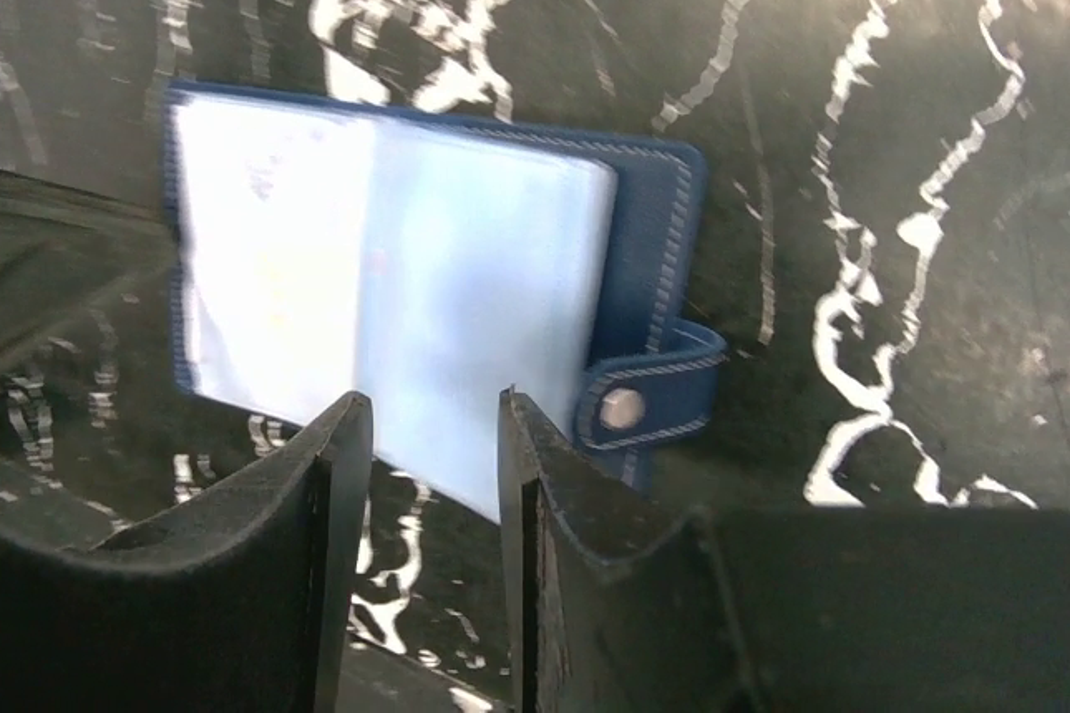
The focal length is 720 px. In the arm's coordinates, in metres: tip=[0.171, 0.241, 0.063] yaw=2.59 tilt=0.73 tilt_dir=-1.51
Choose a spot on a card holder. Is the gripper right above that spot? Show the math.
Card holder: at (649, 380)
Going straight down, the gripper lands at: (497, 357)
Error right in the image ≈ 0.039 m
Error up in the image ≈ 0.003 m
Image right, in the arm's axes = (cos(yaw), sin(yaw)) = (cos(2.59), sin(2.59)) = (-0.852, 0.524)
Image up, in the arm's axes = (-sin(yaw), cos(yaw)) = (-0.524, -0.852)
Move = error right × image right + error up × image up = 0.039 × (-0.852, 0.524) + 0.003 × (-0.524, -0.852) = (-0.035, 0.018) m
Target = tip + move = (0.171, 0.241) + (-0.035, 0.018) = (0.136, 0.259) m
Length of the move = √((-0.035)² + 0.018²) = 0.039 m
Lined up (within 0.02 m)? 0.039 ≥ 0.02, so no
